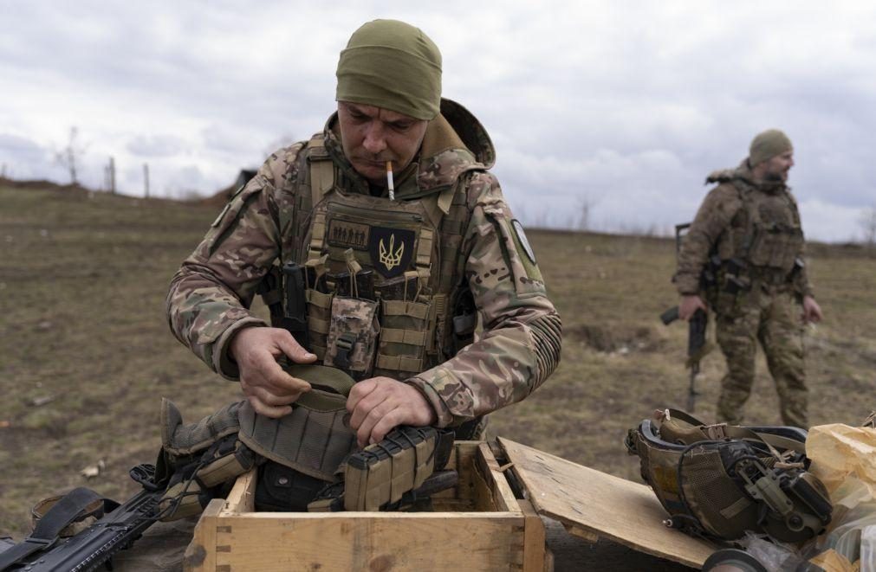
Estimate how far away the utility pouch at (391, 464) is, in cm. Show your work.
Endpoints: (342, 498), (453, 435)
Real span: about 32.3 cm
Span in pixels = sqrt((453 - 342)^2 + (498 - 435)^2) = 128 px
Focal length: about 710 px
Depth = focal length * real span / span in pixels = 710 * 32.3 / 128 = 179.2 cm
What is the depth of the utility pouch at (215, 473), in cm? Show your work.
Endpoints: (158, 518), (245, 445)
Real span: about 33.1 cm
Span in pixels = sqrt((245 - 158)^2 + (518 - 445)^2) = 114 px
Depth = focal length * real span / span in pixels = 710 * 33.1 / 114 = 206.1 cm
